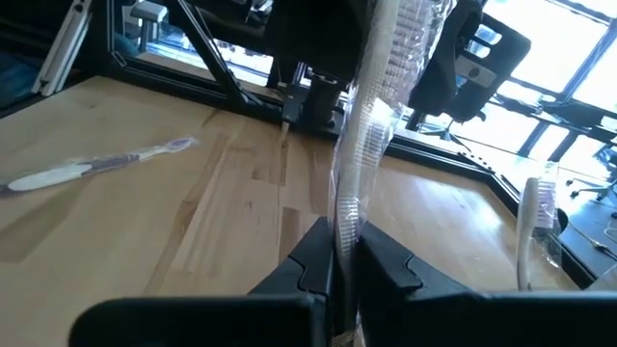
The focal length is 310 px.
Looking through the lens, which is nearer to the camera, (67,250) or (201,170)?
(67,250)

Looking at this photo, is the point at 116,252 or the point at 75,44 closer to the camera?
the point at 116,252

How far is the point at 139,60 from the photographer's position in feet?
1.69

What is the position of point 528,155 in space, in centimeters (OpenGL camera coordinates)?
(232.0, 18.3, -334.4)

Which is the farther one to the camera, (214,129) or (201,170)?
(214,129)

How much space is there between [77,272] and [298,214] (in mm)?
203

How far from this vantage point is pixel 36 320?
0.19 meters

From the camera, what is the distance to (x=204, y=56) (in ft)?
1.56

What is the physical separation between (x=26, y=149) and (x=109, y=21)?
0.786 feet

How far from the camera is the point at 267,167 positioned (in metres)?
0.41

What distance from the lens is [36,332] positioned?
181mm

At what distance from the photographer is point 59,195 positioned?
0.27m

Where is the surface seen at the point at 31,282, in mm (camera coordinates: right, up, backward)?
(-187, -73, -202)

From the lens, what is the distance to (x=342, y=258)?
8.3 cm

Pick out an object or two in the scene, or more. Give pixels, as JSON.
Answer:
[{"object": "wrapped toothbrush", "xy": [371, 126]}]

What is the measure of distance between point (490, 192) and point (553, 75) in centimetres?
371.7

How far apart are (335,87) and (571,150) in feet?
11.56

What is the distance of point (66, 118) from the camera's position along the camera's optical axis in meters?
0.36
